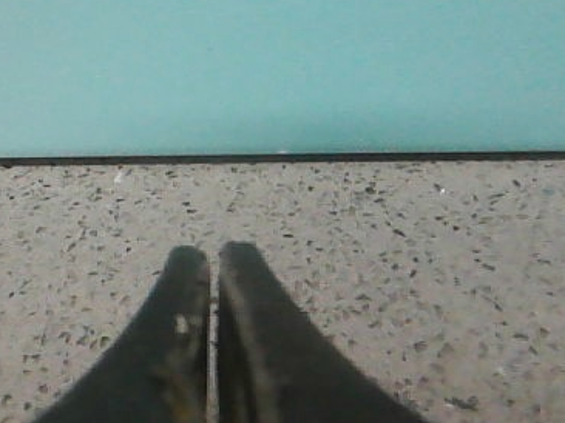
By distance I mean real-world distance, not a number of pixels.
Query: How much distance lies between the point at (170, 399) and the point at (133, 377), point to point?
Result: 0.2 in
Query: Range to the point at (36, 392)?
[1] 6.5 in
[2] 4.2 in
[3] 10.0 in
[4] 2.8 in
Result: 1
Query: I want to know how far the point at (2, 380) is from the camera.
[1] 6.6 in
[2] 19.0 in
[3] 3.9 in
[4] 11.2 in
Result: 1
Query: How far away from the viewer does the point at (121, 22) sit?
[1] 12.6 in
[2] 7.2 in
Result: 2
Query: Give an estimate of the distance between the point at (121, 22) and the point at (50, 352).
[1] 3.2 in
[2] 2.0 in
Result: 1
